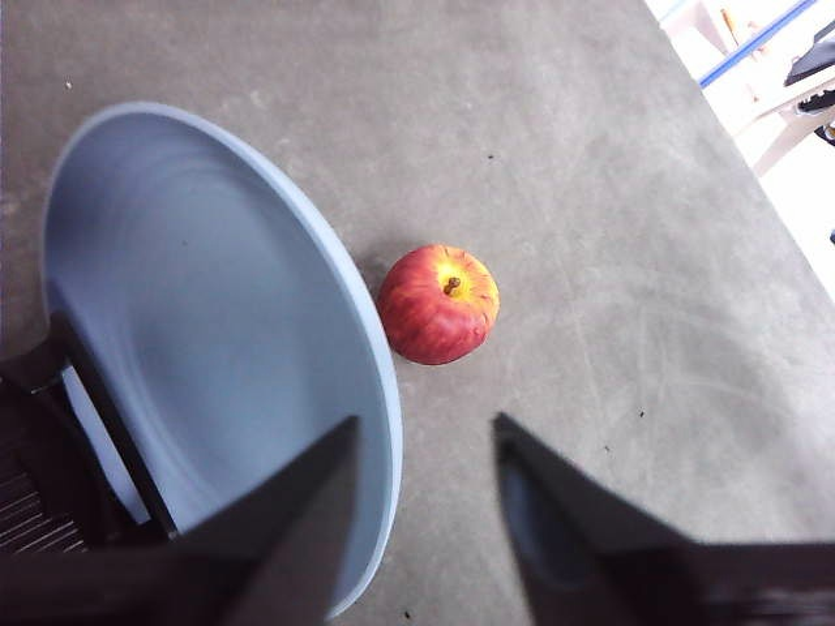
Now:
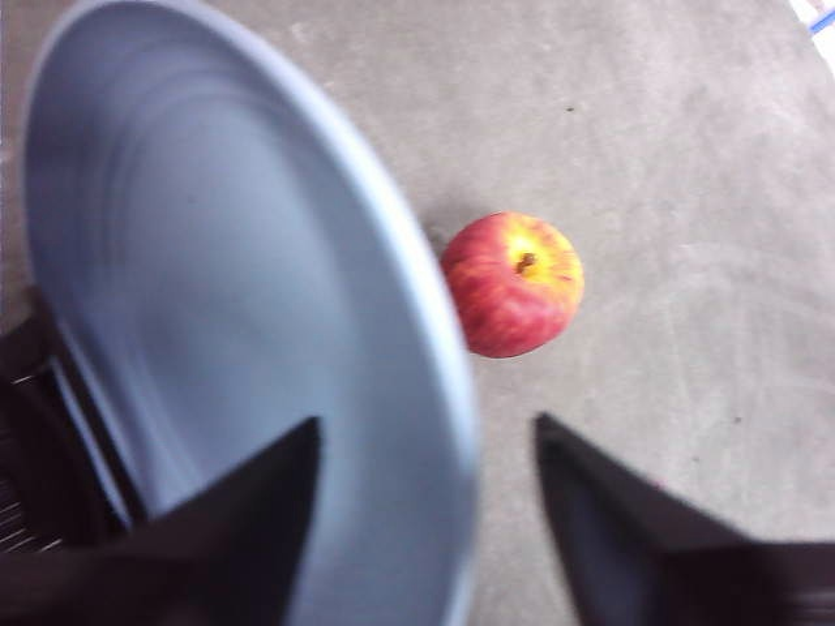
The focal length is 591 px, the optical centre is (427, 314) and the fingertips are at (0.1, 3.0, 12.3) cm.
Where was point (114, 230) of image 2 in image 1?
[118, 268]
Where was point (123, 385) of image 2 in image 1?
[122, 392]
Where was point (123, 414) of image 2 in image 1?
[122, 416]
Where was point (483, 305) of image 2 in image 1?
[418, 320]
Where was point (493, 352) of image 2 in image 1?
[429, 360]
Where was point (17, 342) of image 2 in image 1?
[36, 359]
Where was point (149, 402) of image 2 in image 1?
[145, 406]
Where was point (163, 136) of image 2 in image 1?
[158, 198]
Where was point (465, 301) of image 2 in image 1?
[402, 318]
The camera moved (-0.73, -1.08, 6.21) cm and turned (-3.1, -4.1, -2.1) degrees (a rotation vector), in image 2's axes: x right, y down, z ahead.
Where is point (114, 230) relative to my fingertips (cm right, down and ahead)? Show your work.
Match in image 1: (118, 268)
Lens distortion: small
Corrected for the turn = (118, 268) rotated by (3.1, 4.1, 2.1) degrees = (171, 228)
Parallax in x = 171 - 114 = 57 px
Pixels from centre = 171 - 427 = -256 px
Depth = (focal length * move right - pixels from centre * move ahead) / parallax = (591 * (-0.73) - (-256) * 6.21) / 57 = (-431.43 - (-1589.76)) / 57 = 1158.33 / 57 = 20.3 cm
Right of the camera = (x - centre x) * depth / focal length = (114 - 427) * 20.3 / 591 = -10.8 cm
Down from the camera = (y - centre y) * depth / focal length = (230 - 314) * 20.3 / 591 = -2.9 cm
Offset = (right, down, depth) - fingertips = (-10.8, -2.9, 20.3) - (0.1, 3.0, 12.3) = (-10.9, -5.9, 8.0) cm
Between the fingers? no
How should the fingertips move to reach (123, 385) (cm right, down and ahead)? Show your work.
Match in image 1: (122, 392)
Lens distortion: small
Corrected for the turn = (122, 392) rotated by (3.1, 4.1, 2.1) degrees = (173, 348)
Parallax in x = 173 - 123 = 50 px
Pixels from centre = 173 - 427 = -254 px
Depth = (focal length * move right - pixels from centre * move ahead) / parallax = (591 * (-0.73) - (-254) * 6.21) / 50 = (-431.43 - (-1577.34)) / 50 = 1145.91 / 50 = 22.9 cm
Right of the camera = (x - centre x) * depth / focal length = (123 - 427) * 22.9 / 591 = -11.8 cm
Down from the camera = (y - centre y) * depth / focal length = (385 - 314) * 22.9 / 591 = 2.8 cm
Offset = (right, down, depth) - fingertips = (-11.8, 2.8, 22.9) - (0.1, 3.0, 12.3) = (-11.9, -0.2, 10.6) cm
Between the fingers? no
